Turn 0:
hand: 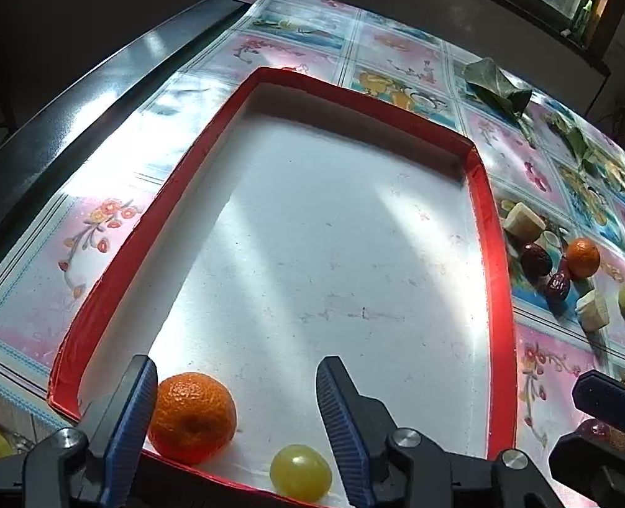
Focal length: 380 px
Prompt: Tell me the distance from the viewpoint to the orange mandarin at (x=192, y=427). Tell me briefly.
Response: That's 12 centimeters.

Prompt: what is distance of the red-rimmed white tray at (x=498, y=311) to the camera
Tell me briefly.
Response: It's roughly 21 centimeters from the lens.

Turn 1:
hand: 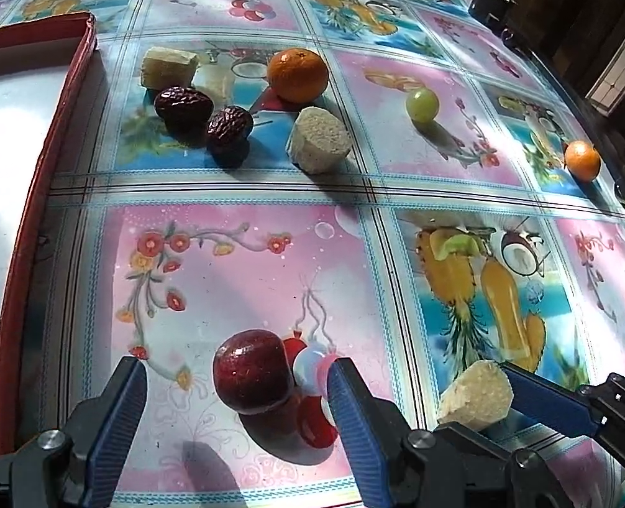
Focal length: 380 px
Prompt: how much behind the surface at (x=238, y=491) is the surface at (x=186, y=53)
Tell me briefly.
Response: 7 centimeters more distance.

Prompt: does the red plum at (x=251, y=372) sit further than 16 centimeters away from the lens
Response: Nope

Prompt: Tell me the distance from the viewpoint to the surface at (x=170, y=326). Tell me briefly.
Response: Close to 14 centimeters.

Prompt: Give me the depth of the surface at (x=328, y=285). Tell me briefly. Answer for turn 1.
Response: 17 centimeters or so.

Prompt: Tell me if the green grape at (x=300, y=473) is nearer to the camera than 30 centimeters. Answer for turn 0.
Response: Yep

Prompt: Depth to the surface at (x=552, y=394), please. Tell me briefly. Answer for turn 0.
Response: Estimated at 21 centimeters.

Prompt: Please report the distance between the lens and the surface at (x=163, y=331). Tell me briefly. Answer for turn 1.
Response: 14 centimeters.

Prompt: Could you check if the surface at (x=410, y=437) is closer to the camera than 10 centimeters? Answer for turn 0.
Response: Yep

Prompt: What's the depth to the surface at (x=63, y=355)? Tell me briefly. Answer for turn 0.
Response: It's 12 centimeters away.

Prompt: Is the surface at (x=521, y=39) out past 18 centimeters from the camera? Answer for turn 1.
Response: Yep

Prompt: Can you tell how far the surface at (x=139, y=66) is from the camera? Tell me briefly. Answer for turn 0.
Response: Estimated at 30 centimeters.

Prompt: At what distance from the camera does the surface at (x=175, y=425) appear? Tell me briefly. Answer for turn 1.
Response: Somewhere near 12 centimeters.

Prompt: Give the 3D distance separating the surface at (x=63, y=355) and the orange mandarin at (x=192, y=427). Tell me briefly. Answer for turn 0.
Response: Straight line: 6 centimeters.

